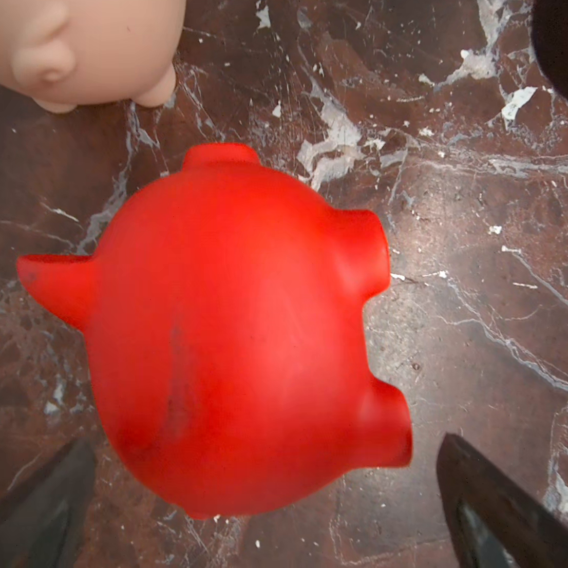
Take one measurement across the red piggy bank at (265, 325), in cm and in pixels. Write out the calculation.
Actual size ≈ 9.5 cm
Opposite edges: (100, 417), (388, 257)
Size in pixels = √((388 - 100)² + (417 - 257)²) = 329 px
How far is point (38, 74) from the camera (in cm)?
11.5
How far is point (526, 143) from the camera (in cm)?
20.7
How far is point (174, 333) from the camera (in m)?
0.089
